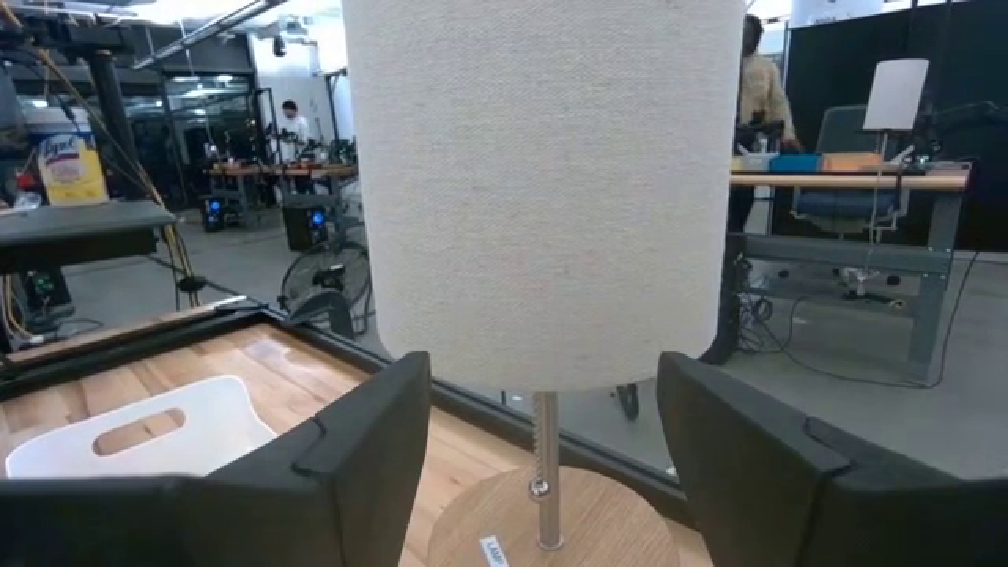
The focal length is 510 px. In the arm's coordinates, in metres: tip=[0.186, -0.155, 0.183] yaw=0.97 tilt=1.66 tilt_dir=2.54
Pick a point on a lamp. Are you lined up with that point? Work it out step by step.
Lamp: at (544, 109)
Where the gripper would land, going straight down: below the image
Offset right in the image ~ 0.006 m
Offset up in the image ~ 0.080 m
Image right, in the arm's axes = (cos(yaw), sin(yaw)) = (cos(0.97), sin(0.97)) = (0.565, 0.825)
Image up, in the arm's axes = (-sin(yaw), cos(yaw)) = (-0.825, 0.565)
Move = offset right * image right + offset up * image up = 0.006 * (0.565, 0.825) + 0.080 * (-0.825, 0.565) = (-0.063, 0.050) m
Target = tip + move = (0.186, -0.155) + (-0.063, 0.050) = (0.123, -0.105) m
Length of the move = sqrt((-0.063)**2 + 0.050**2) = 0.080 m
Lined up (within 0.02 m)? 0.080 >= 0.02, so no
